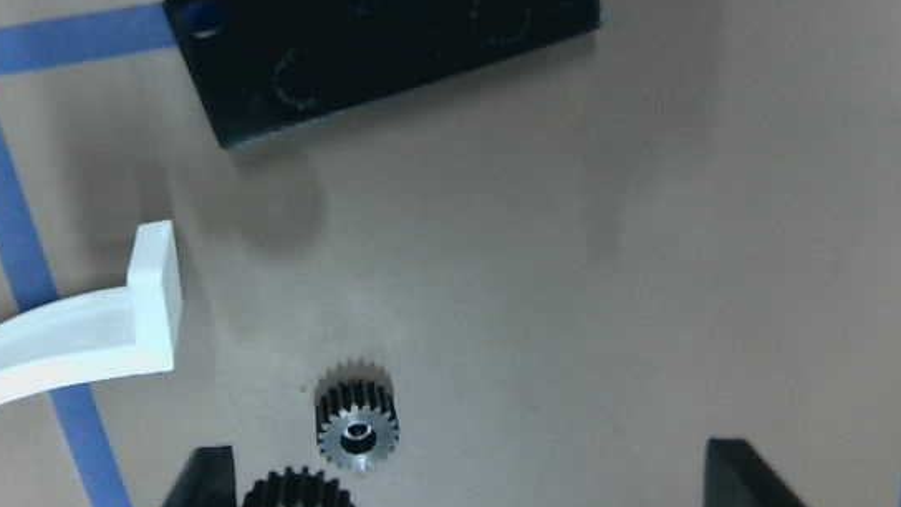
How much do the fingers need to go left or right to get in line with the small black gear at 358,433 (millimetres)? left: 25 mm
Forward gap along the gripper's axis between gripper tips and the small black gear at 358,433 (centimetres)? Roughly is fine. about 4 cm
